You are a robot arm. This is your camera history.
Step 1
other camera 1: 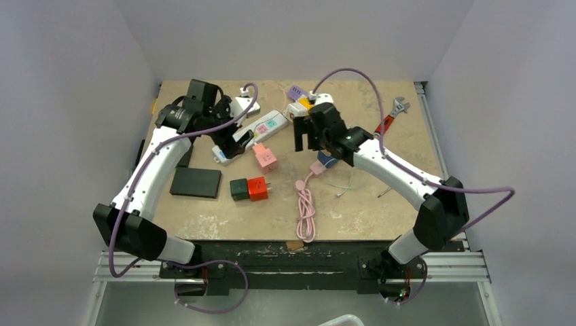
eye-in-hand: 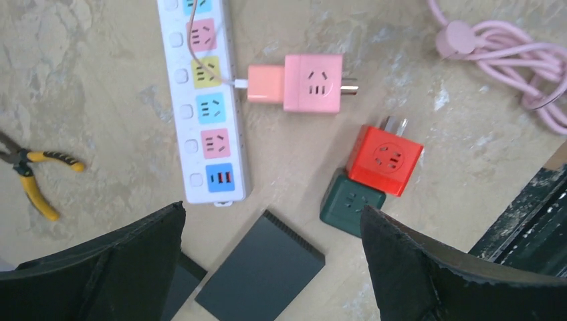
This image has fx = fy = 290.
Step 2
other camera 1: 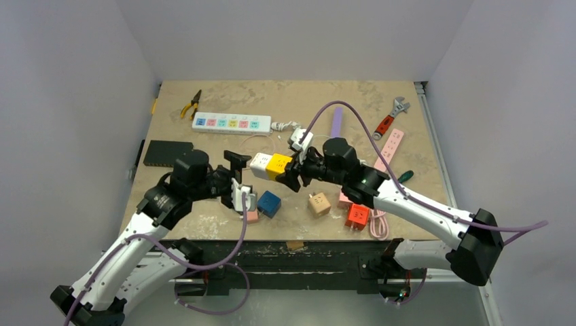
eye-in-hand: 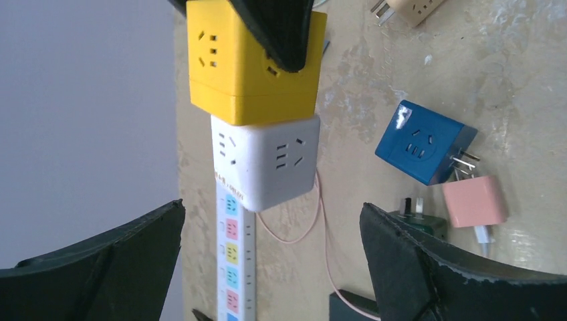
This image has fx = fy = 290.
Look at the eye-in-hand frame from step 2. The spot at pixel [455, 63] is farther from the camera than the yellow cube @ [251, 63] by 150 mm.
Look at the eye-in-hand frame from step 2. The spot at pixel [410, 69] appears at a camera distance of 317 mm.
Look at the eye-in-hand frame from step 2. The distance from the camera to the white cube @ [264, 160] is 165 mm.
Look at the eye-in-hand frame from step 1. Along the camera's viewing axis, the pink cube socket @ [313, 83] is 293 mm out.
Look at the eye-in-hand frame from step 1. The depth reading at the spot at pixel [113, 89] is 384 mm.
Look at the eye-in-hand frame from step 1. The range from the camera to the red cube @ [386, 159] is 293 mm.
